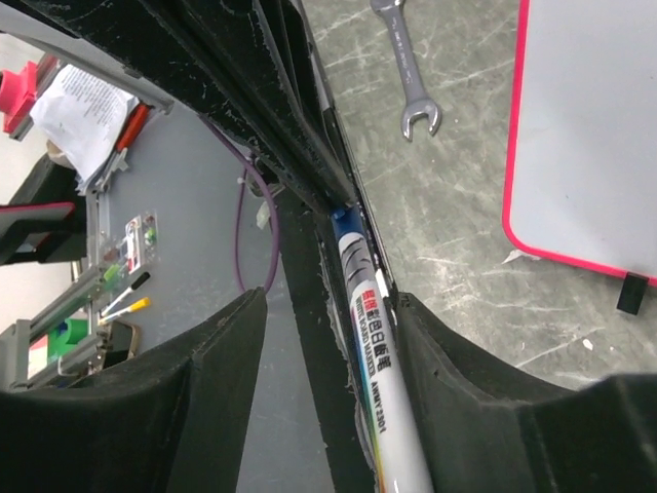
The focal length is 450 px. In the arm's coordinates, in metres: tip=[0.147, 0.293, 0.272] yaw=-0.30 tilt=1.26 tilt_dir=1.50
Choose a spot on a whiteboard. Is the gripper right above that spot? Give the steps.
Whiteboard: pixel (638, 192)
Spot straight below the gripper: (533, 350)
Gap right in the picture ≈ 0.091 m
Gap up in the picture ≈ 0.090 m
Picture right, in the arm's axes = (cos(yaw), sin(yaw)) = (cos(-0.30), sin(-0.30)) = (0.955, -0.296)
Picture up, in the arm's axes = (-sin(yaw), cos(yaw)) = (0.296, 0.955)
Move = gap right × picture right + gap up × picture up = 0.091 × (0.955, -0.296) + 0.090 × (0.296, 0.955) = (0.114, 0.059) m
Goal = tip + move = (0.147, 0.293) + (0.114, 0.059) = (0.261, 0.352) m
Length of the move = √(0.114² + 0.059²) = 0.128 m
Lined up (within 0.02 m)? 0.128 ≥ 0.02, so no
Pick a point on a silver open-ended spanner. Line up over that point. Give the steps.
Silver open-ended spanner: pixel (420, 107)
Spot straight below the gripper: (533, 350)
Gap right in the picture ≈ -0.077 m
Gap up in the picture ≈ 0.246 m
Picture right, in the arm's axes = (cos(yaw), sin(yaw)) = (cos(-0.30), sin(-0.30)) = (0.955, -0.296)
Picture up, in the arm's axes = (-sin(yaw), cos(yaw)) = (0.296, 0.955)
Move = gap right × picture right + gap up × picture up = -0.077 × (0.955, -0.296) + 0.246 × (0.296, 0.955) = (-0.001, 0.258) m
Goal = tip + move = (0.147, 0.293) + (-0.001, 0.258) = (0.146, 0.551) m
Length of the move = √((-0.001)² + 0.258²) = 0.258 m
Lined up to begin with (within 0.02 m)? 0.258 ≥ 0.02, so no
